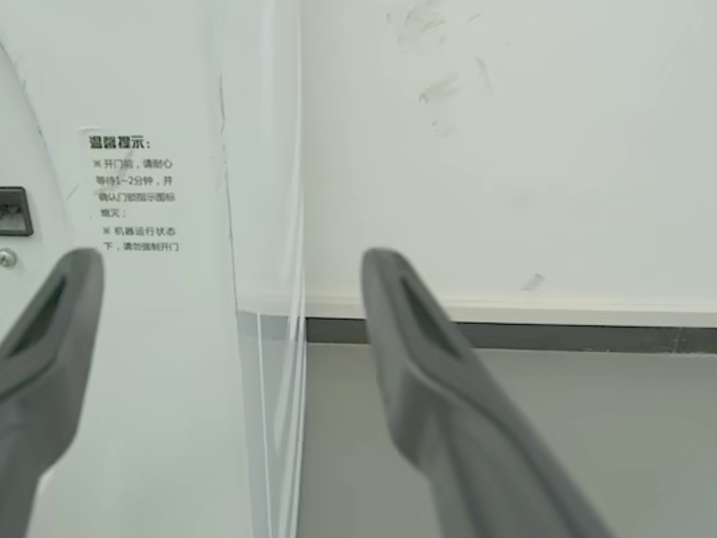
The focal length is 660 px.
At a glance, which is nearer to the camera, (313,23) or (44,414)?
(44,414)

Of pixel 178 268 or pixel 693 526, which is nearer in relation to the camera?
pixel 178 268

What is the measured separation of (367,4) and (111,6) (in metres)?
0.639

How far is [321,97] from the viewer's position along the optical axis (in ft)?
2.757

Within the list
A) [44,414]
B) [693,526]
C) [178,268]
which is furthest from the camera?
[693,526]

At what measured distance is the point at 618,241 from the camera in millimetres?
925

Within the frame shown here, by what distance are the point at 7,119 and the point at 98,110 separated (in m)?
0.050

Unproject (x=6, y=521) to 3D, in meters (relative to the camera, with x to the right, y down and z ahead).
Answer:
(-0.037, 0.027, 0.066)

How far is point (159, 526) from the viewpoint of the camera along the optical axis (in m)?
0.323

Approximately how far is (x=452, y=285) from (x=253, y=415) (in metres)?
0.678

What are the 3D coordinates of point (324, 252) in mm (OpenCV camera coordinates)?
(-49, -24, 942)

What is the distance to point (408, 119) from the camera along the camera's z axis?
2.804ft

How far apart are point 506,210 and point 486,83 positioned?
0.555 feet

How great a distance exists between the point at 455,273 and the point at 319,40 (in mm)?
366

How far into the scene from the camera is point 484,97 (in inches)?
33.14

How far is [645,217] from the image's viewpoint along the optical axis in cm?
91.0

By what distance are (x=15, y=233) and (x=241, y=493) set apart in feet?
0.521

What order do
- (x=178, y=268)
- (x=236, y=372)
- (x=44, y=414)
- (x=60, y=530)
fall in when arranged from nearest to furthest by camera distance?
(x=44, y=414)
(x=178, y=268)
(x=236, y=372)
(x=60, y=530)

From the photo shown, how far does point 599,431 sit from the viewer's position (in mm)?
879

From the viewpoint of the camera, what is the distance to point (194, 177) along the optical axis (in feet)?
0.759

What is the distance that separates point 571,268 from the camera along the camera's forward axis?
94.2cm

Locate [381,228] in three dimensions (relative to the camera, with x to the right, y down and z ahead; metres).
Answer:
(0.029, -0.057, 0.923)

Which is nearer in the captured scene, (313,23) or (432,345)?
(432,345)
